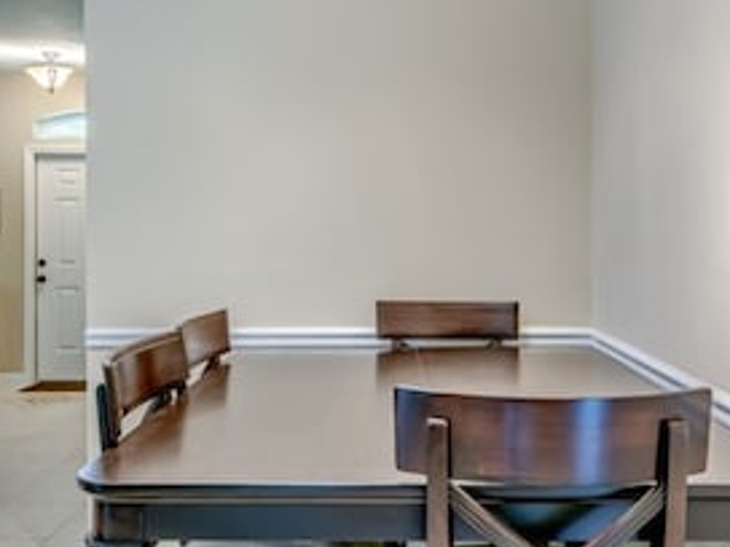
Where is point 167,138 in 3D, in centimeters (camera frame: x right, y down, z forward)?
(-68, -47, 291)

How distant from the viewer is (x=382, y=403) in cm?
180

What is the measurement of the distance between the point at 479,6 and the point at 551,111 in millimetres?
447

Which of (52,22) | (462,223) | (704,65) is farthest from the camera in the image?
(52,22)

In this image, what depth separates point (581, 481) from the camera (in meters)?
1.11

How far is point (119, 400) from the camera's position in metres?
1.49

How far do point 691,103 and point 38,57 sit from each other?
5587mm

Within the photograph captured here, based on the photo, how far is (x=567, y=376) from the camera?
2100 millimetres

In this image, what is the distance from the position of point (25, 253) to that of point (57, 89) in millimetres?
1427

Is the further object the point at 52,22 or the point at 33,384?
the point at 33,384

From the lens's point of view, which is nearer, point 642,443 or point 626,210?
point 642,443

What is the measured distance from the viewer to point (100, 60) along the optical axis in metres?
2.90

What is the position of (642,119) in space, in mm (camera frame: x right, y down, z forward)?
(788, -438, 2313)

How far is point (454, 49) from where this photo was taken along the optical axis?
9.49ft

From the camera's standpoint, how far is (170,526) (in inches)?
49.9

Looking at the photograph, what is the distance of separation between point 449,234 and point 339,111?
0.58m

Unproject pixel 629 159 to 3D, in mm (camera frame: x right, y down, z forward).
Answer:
(791, -342, 2443)

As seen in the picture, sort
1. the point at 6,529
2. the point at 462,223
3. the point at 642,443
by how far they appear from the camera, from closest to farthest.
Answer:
1. the point at 642,443
2. the point at 462,223
3. the point at 6,529

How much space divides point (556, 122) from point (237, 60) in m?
1.14

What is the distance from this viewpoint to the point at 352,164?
292cm

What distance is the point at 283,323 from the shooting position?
294 cm

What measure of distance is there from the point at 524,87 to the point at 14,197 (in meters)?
5.42
